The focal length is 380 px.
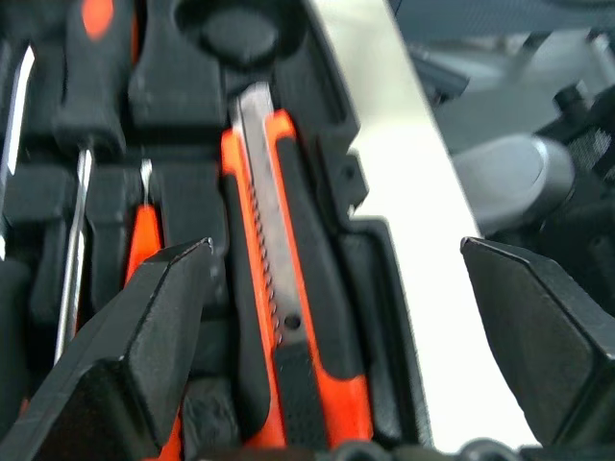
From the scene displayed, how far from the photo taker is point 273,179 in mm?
136

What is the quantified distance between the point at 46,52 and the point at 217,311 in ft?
0.416

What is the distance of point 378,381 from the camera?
112mm

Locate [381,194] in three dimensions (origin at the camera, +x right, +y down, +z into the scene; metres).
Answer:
(0.033, -0.017, 0.168)

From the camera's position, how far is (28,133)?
130 mm

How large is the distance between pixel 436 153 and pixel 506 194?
195 millimetres

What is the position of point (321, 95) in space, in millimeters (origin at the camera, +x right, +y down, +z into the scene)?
(6, -57, 157)

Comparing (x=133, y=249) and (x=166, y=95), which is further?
(x=166, y=95)

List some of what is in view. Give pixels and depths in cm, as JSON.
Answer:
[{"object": "slim orange tester screwdriver", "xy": [145, 241], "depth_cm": 11.8}, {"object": "black-orange utility knife", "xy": [289, 287], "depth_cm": 12.1}, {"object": "orange-and-black screwdriver", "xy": [88, 86], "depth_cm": 13.7}]

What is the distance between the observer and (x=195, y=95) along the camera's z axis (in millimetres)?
147

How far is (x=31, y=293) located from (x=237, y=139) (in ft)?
0.273

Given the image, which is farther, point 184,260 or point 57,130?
point 57,130

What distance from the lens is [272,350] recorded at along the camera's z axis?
113 mm

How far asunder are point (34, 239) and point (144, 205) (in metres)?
0.034

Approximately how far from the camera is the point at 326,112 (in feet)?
0.502

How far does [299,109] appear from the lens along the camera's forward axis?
15.3cm

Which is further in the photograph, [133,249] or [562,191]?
[562,191]

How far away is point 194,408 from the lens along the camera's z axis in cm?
10.1
